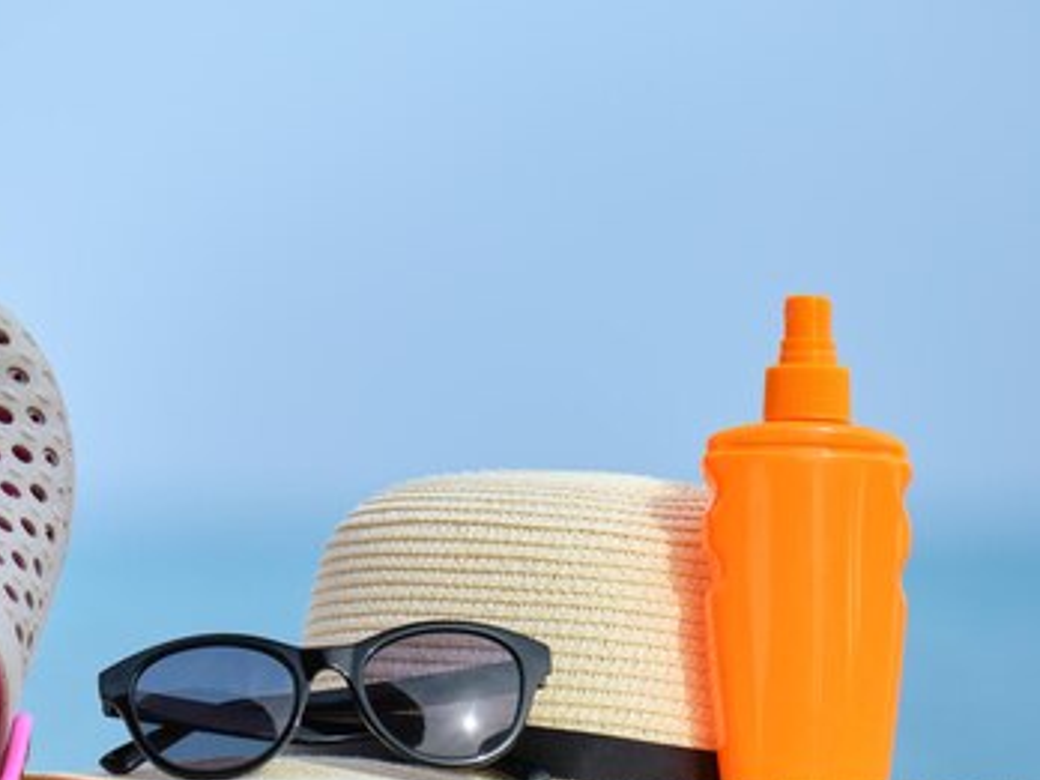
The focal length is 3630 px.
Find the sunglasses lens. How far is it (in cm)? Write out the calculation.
Pixel: (213, 706)
Edge pixels: (135, 715), (291, 700)
Span in the image = sqrt((291 - 135)^2 + (715 - 700)^2) = 157 px
Physical span ≈ 5.5 cm
Depth = focal length * physical span / span in the image = 3630 * 5.5 / 157 = 127.2 cm
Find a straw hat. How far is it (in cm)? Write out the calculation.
Pixel: (554, 596)
Edge pixels: (360, 506), (715, 709)
Span in the image = sqrt((715 - 360)^2 + (709 - 506)^2) = 409 px
Physical span ≈ 14.8 cm
Depth = focal length * physical span / span in the image = 3630 * 14.8 / 409 = 131.4 cm
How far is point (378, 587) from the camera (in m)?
1.341
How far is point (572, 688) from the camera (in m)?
1.301
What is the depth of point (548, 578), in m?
1.316
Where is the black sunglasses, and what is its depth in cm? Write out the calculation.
Pixel: (279, 700)
Edge pixels: (106, 712), (542, 682)
Span in the image = sqrt((542 - 106)^2 + (712 - 682)^2) = 437 px
Physical span ≈ 15.5 cm
Depth = focal length * physical span / span in the image = 3630 * 15.5 / 437 = 128.8 cm
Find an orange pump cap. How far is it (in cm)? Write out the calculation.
Pixel: (808, 369)
Edge pixels: (808, 419), (811, 297)
Span in the image = sqrt((811 - 808)^2 + (419 - 297)^2) = 122 px
Physical span ≈ 4.3 cm
Depth = focal length * physical span / span in the image = 3630 * 4.3 / 122 = 127.9 cm
